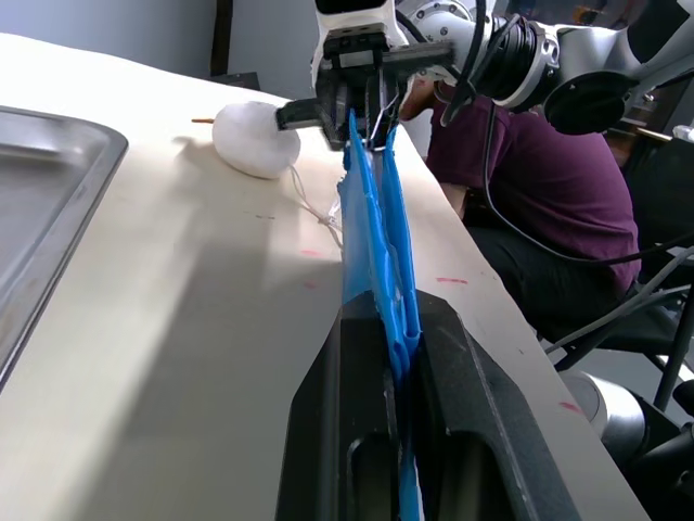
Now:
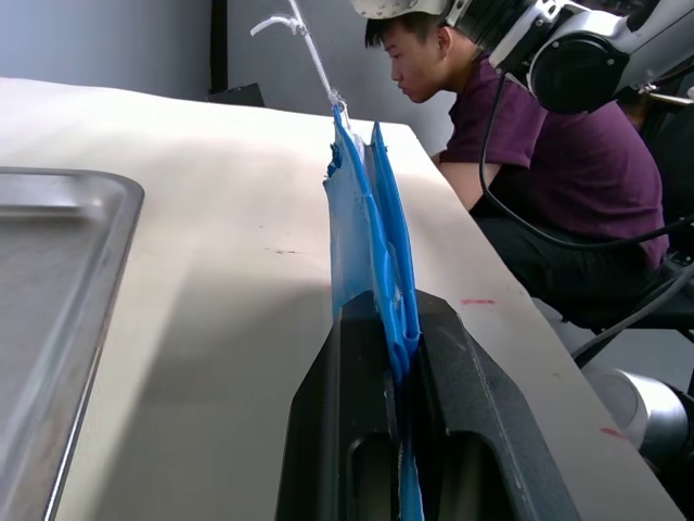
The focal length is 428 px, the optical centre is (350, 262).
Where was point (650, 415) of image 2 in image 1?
[609, 417]
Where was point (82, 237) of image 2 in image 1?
[59, 179]
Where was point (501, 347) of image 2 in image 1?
[470, 321]
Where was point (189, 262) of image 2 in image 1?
[166, 213]
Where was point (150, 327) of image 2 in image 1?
[118, 264]
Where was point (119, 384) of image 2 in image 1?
[79, 311]
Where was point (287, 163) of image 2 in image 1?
hidden
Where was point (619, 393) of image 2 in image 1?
[583, 393]
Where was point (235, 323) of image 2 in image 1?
[206, 270]
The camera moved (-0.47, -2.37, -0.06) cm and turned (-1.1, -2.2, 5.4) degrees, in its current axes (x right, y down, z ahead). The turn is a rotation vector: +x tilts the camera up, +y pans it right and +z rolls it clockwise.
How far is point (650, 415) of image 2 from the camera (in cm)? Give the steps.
Match in image 1: (609, 417)
Lens distortion: small
Without the rotation = (609, 417) rotated by (1.1, 2.2, -5.4) degrees = (644, 385)
Parallax in y = 385 − 415 = -30 px
Pixels from centre = 385 − 262 = 123 px
Depth = (focal length × move down − pixels from centre × move ahead) / parallax = (428 × (-2.37) − 123 × (-0.06)) / (-30) = (-1014.36 − (-7.38)) / (-30) = -1006.98 / (-30) = 33.6 cm
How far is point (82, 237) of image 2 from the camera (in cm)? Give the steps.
Match in image 1: (59, 179)
Lens distortion: small
Without the rotation = (59, 179) rotated by (1.1, 2.2, -5.4) degrees = (75, 199)
Parallax in y = 199 − 237 = -38 px
Pixels from centre = 199 − 262 = -63 px
Depth = (focal length × move down − pixels from centre × move ahead) / parallax = (428 × (-2.37) − (-63) × (-0.06)) / (-38) = (-1014.36 − 3.78) / (-38) = -1018.14 / (-38) = 26.8 cm
